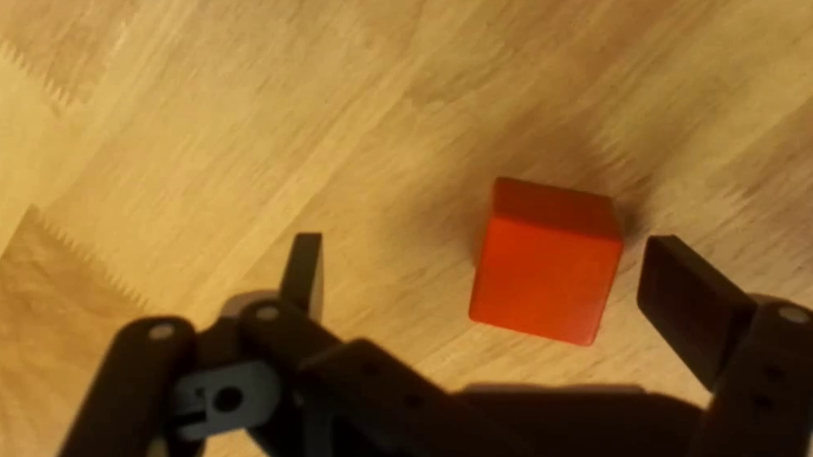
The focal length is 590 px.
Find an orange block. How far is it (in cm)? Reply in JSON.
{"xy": [548, 271], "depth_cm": 15.1}
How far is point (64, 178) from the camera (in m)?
0.213
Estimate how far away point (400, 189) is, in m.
0.184
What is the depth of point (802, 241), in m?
0.161
